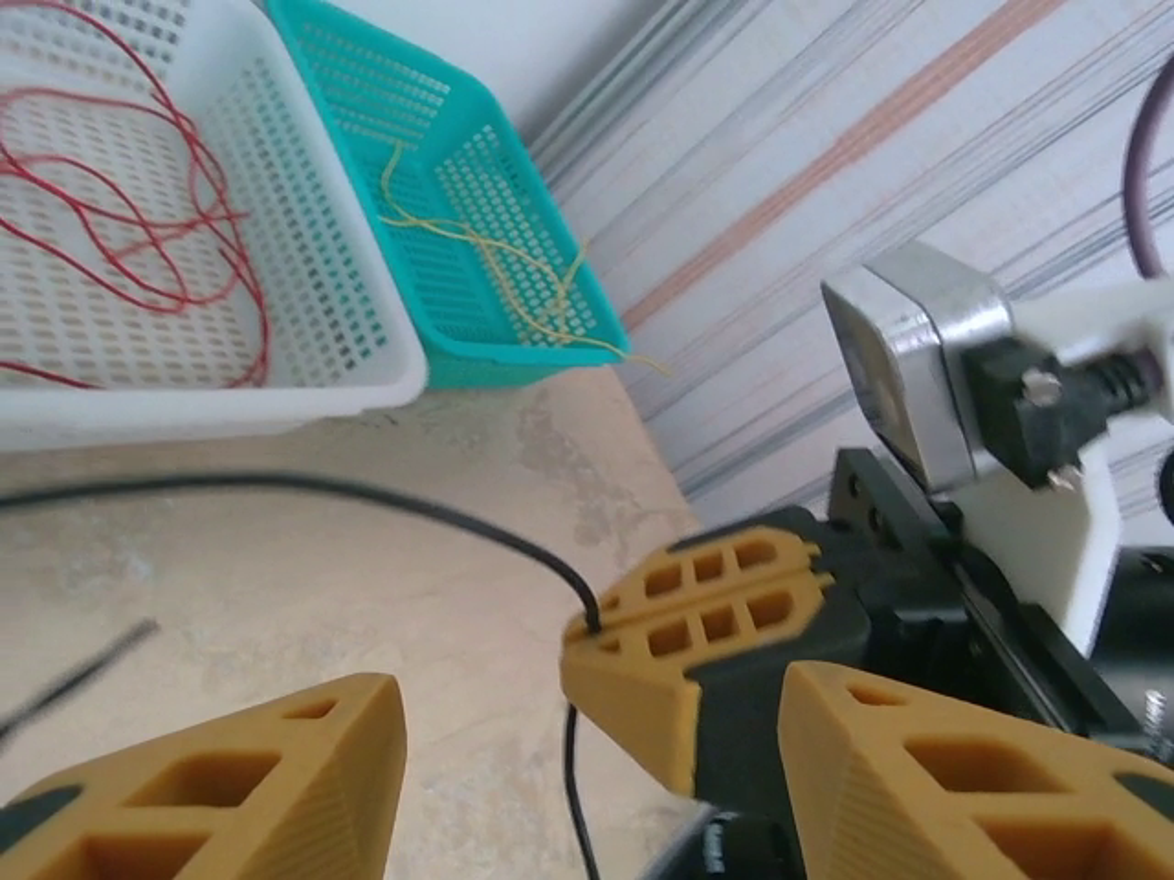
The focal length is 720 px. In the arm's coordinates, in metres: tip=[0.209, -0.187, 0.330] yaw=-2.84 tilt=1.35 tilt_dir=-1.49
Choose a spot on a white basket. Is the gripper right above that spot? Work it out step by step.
White basket: at (343, 352)
Going straight down, the gripper lands: below the image
Offset right in the image ≈ 0.021 m
Offset up in the image ≈ 0.327 m
Image right, in the arm's axes = (cos(yaw), sin(yaw)) = (cos(-2.84), sin(-2.84)) = (-0.955, -0.297)
Image up, in the arm's axes = (-sin(yaw), cos(yaw)) = (0.297, -0.955)
Move = offset right × image right + offset up × image up = 0.021 × (-0.955, -0.297) + 0.327 × (0.297, -0.955) = (0.077, -0.319) m
New position = tip + move = (0.209, -0.187) + (0.077, -0.319) = (0.286, -0.506) m
Length of the move = √(0.077² + (-0.319)²) = 0.328 m
Lined up (within 0.02 m)? 0.328 ≥ 0.02, so no
